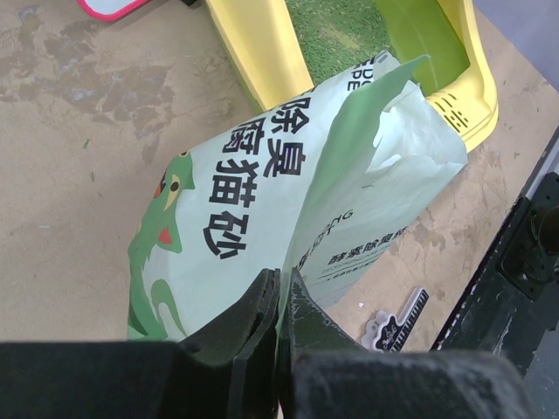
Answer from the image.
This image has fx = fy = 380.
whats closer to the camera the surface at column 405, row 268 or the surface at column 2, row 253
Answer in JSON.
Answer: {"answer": "surface at column 2, row 253"}
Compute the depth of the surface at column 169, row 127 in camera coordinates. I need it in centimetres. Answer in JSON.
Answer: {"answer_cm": 40.4}
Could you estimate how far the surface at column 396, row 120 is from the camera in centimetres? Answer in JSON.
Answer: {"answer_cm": 19.0}
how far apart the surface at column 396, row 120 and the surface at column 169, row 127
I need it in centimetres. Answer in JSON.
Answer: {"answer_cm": 28.0}
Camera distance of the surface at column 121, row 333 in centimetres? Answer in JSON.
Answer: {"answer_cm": 33.9}
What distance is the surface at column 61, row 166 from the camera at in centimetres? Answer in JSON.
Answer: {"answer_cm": 36.5}
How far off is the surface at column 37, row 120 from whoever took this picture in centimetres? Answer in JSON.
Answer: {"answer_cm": 37.1}
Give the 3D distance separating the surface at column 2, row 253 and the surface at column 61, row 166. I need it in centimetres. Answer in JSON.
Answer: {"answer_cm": 9.1}
